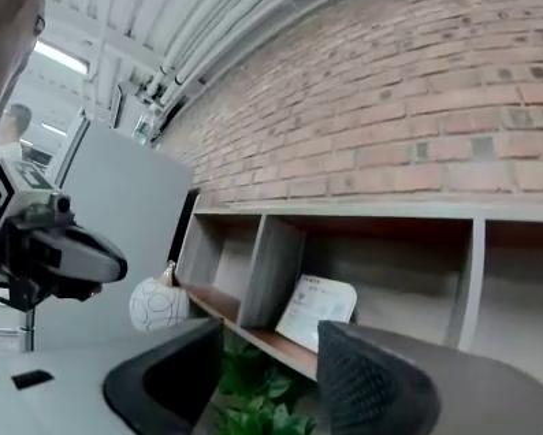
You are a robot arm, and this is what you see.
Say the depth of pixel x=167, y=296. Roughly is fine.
39 cm
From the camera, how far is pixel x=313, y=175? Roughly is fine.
52 cm
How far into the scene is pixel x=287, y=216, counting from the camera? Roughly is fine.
35 cm
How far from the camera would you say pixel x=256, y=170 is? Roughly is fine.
71 cm
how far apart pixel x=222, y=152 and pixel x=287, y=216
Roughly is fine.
73 cm
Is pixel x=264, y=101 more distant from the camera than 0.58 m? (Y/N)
Y
